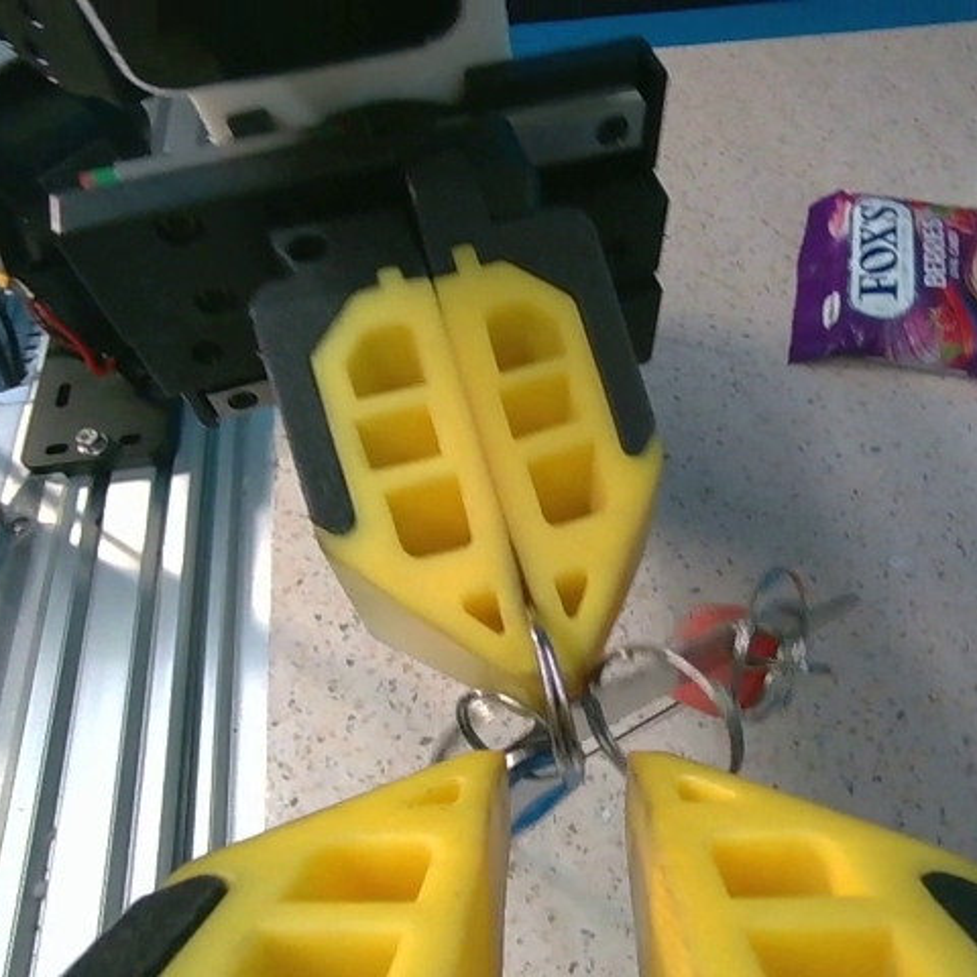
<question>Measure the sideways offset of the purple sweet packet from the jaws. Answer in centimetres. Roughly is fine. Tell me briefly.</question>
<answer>Probably 18 cm right.</answer>
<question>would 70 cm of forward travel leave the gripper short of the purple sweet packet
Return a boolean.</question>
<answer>False</answer>
